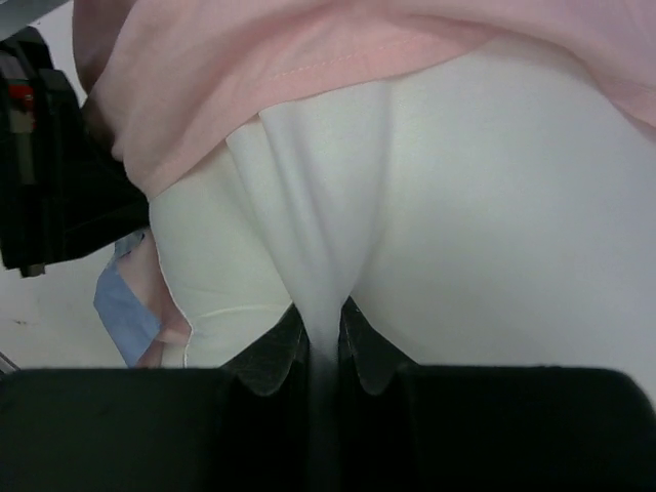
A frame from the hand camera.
Give me the range from the camera to pixel [571, 209]. (in inches) Roughly is fine. Number only. 7
Any pink hem in view? Yes or no? yes
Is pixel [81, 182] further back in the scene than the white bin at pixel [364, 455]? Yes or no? can't see any white bin
